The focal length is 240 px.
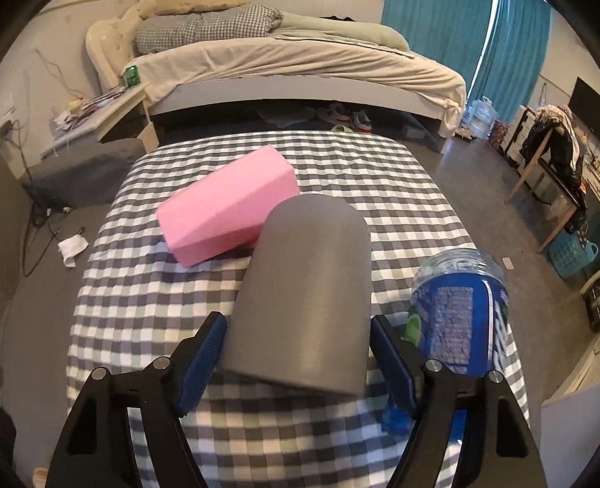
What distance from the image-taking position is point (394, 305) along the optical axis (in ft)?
0.53

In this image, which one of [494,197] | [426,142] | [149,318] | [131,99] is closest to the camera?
[149,318]

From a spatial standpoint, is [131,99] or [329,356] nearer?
[329,356]

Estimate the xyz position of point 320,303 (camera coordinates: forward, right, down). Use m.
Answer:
(0.090, 0.008, 0.023)

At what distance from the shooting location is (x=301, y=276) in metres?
0.10

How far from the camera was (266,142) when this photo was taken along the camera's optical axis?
0.927 ft

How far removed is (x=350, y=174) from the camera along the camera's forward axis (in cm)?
25.2

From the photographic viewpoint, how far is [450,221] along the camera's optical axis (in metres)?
0.22

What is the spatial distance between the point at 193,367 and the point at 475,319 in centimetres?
13.3

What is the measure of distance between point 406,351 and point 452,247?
0.559 ft

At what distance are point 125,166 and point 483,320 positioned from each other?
0.67 meters

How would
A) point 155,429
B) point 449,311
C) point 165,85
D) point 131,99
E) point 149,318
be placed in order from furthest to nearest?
1. point 165,85
2. point 131,99
3. point 149,318
4. point 449,311
5. point 155,429

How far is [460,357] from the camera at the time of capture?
0.09 meters

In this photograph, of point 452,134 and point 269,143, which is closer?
point 269,143

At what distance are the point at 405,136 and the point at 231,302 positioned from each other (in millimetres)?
1690

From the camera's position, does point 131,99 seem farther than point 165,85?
No

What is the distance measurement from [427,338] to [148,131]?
1321mm

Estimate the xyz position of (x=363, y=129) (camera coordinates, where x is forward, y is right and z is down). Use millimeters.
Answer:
(1290, 389, -698)

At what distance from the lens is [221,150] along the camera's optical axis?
268 millimetres

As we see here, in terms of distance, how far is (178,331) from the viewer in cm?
13.8

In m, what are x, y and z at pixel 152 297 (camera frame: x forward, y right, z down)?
(0.149, -0.110, 0.039)

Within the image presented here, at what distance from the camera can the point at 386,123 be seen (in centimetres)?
150.3

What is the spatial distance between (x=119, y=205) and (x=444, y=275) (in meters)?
0.30
